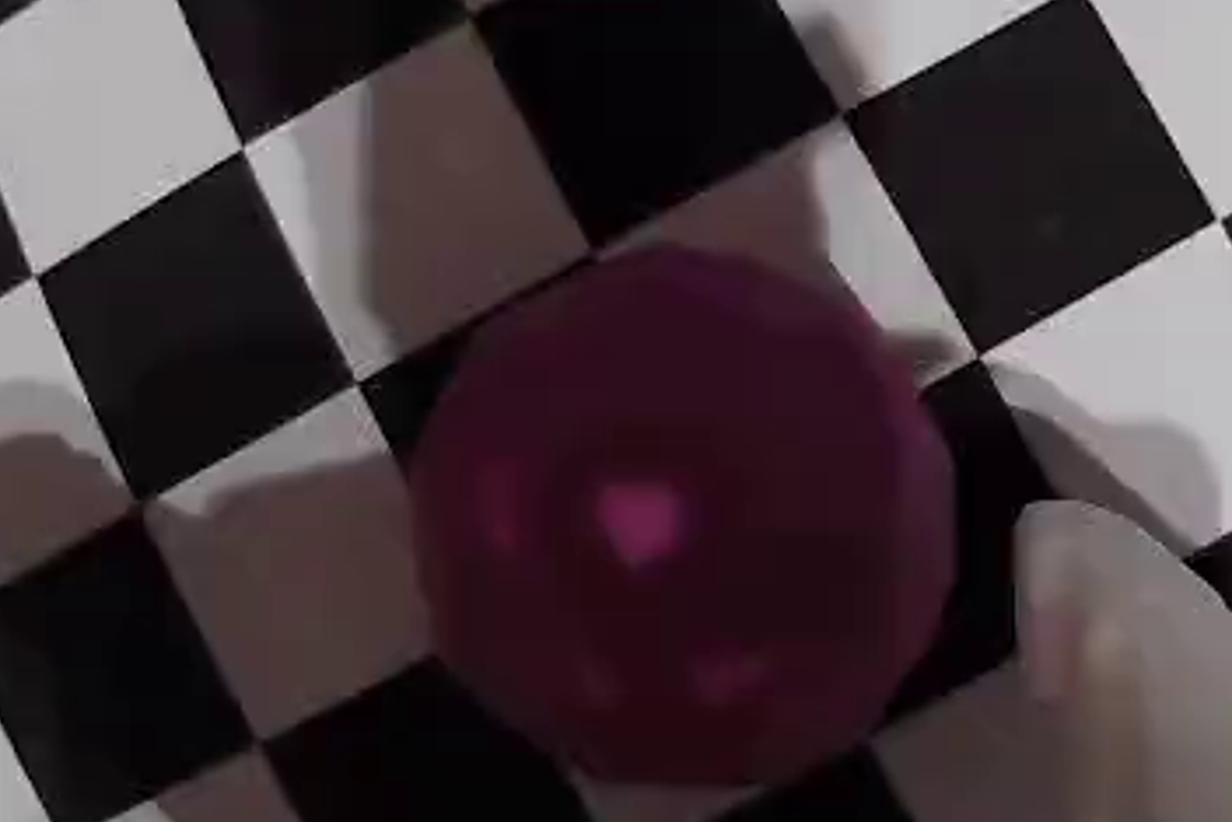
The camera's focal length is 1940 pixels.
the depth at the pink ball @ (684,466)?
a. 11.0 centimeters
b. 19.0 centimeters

a. 11.0 centimeters

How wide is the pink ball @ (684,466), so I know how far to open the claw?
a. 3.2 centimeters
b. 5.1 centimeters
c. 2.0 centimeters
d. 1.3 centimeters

a. 3.2 centimeters

